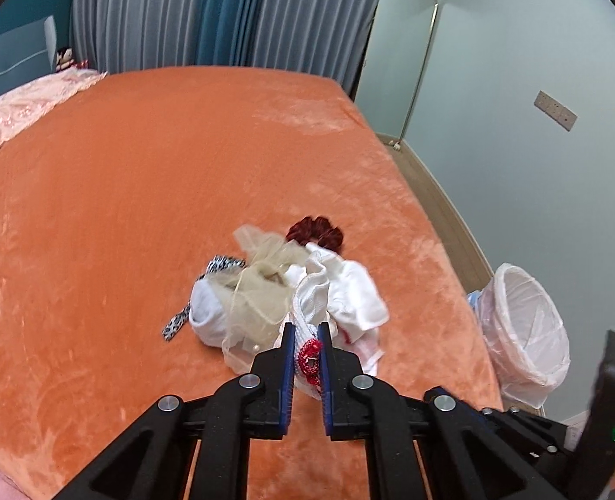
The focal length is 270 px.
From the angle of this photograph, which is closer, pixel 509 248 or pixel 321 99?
pixel 321 99

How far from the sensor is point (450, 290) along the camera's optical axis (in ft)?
1.246

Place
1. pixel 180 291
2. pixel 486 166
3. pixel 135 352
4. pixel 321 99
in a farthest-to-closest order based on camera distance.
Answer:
pixel 486 166, pixel 321 99, pixel 180 291, pixel 135 352

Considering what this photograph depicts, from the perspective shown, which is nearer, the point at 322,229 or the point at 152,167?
the point at 322,229

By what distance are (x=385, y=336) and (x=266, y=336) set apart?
0.157m

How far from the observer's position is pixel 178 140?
0.525m

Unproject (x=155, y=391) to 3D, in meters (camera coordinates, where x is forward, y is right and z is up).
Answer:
(0.204, -0.150, -0.137)

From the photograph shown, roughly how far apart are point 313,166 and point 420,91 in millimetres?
1819

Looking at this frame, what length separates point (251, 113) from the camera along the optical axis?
0.689 metres

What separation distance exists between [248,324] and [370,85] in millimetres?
2078

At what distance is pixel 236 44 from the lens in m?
1.371

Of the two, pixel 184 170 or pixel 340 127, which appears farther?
pixel 340 127

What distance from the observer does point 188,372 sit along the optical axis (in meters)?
0.229

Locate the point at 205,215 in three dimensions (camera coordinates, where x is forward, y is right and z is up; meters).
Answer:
(0.381, -0.155, 0.053)

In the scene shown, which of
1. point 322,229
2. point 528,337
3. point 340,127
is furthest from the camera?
point 340,127

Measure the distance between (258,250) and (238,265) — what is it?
0.033 meters

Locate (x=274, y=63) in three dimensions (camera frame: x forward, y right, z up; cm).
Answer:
(154.7, -22.9, 132.2)

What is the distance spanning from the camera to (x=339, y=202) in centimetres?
46.6

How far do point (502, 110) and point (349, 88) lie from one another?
1135 mm

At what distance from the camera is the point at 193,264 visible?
12.54 inches

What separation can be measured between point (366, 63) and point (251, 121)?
1538 mm

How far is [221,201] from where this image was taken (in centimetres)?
40.8

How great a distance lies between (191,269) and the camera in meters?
0.312
